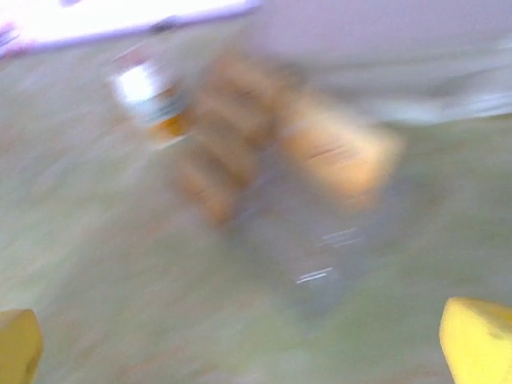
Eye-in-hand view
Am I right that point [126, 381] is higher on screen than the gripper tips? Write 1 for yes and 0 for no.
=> 0.
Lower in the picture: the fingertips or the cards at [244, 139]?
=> The fingertips.
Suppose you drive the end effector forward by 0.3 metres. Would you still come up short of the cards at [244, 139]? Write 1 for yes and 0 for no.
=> 0
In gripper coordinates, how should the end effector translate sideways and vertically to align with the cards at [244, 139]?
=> 0.009 metres to the right / 0.048 metres down.
